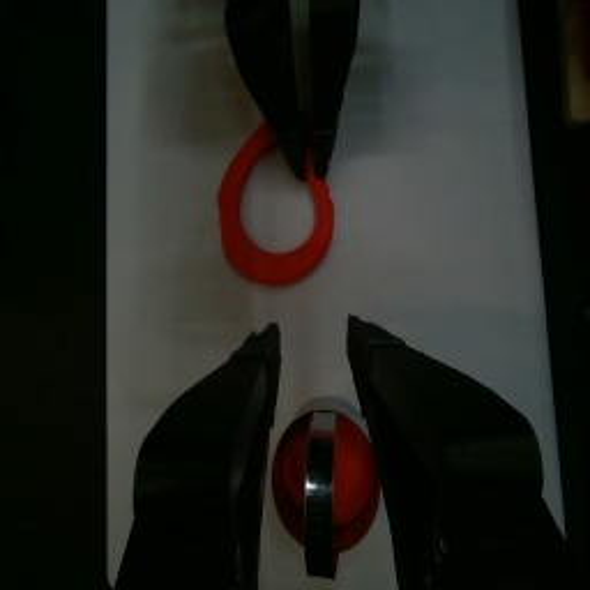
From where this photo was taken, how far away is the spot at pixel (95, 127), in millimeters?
256 mm.

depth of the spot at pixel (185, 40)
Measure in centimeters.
25.2 cm.

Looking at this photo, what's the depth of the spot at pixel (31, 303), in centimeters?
25.4 cm.

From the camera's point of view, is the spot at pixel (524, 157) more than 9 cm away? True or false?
True.

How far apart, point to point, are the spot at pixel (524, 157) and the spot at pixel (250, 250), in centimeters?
17.3 cm.

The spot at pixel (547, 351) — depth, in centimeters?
20.8 cm.

